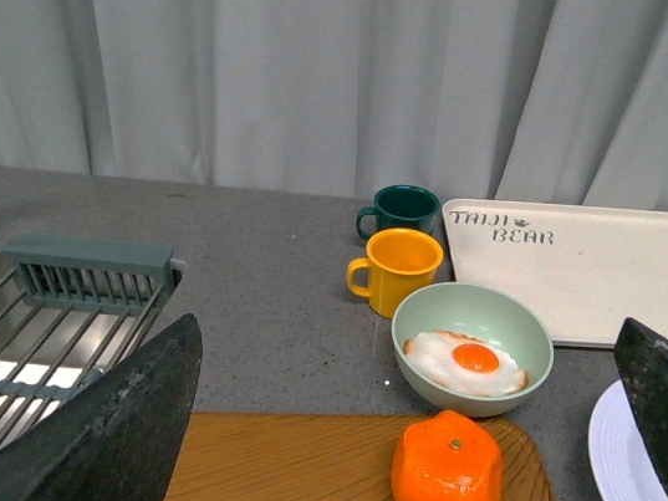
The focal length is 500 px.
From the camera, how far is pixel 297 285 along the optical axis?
1.779ft

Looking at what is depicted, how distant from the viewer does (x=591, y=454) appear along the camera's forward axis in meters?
0.344

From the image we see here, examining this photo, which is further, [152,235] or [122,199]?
[122,199]

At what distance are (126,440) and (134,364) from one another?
0.48 inches

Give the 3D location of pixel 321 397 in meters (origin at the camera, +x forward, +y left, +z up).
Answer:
(0.416, 0.010, -0.122)

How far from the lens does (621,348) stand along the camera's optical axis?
94mm

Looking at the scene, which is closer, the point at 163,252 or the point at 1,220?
the point at 163,252

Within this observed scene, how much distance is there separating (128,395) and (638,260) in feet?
2.184

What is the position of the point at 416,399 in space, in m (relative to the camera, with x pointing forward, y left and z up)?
(0.418, -0.070, -0.126)

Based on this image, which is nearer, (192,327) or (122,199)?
(192,327)

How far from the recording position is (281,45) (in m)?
0.596

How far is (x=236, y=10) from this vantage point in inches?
22.86

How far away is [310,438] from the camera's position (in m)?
0.373

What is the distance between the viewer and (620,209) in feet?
2.188

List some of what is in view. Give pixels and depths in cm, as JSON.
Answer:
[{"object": "plate", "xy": [615, 459], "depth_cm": 34.5}]

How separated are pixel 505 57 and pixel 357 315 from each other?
1.136ft

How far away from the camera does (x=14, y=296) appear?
61.1 centimetres

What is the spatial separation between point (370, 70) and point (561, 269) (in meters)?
0.337
